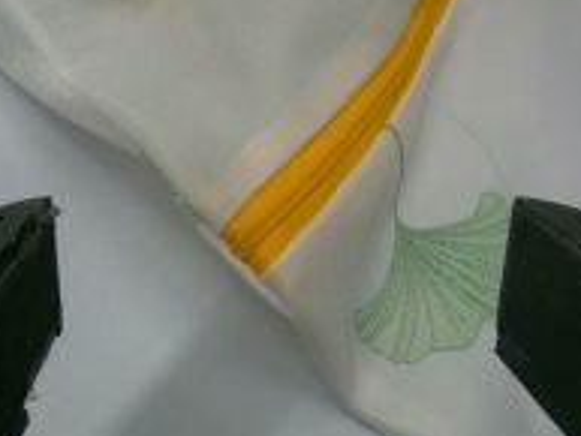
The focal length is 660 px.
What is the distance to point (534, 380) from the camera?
0.094 meters

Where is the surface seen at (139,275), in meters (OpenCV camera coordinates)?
(-0.036, 0.014, 0.155)

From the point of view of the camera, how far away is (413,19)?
0.715 ft

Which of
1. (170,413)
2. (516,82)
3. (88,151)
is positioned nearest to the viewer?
(170,413)

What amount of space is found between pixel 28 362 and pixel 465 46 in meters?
0.185

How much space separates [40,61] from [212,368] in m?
0.097

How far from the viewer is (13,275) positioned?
0.078 meters

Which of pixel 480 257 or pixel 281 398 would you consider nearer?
pixel 281 398

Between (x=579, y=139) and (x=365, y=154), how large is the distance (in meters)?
0.074

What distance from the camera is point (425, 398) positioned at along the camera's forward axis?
0.154m

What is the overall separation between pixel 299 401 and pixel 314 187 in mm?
54

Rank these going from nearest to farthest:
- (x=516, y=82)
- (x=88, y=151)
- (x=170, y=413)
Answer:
(x=170, y=413)
(x=88, y=151)
(x=516, y=82)

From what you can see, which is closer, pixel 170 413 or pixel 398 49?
pixel 170 413

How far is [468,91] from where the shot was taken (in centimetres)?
21.3

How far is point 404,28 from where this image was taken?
21.5 cm

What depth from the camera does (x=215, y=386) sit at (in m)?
0.144

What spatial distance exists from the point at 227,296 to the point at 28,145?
6.7 centimetres

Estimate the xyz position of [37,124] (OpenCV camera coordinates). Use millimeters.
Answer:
(-69, -25, 171)

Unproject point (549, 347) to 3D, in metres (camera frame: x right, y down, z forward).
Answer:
(0.034, 0.017, 0.090)

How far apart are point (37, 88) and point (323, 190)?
3.29 inches

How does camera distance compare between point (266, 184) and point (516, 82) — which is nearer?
point (266, 184)

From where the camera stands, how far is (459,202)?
0.188 m

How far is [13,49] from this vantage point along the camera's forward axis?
0.582ft
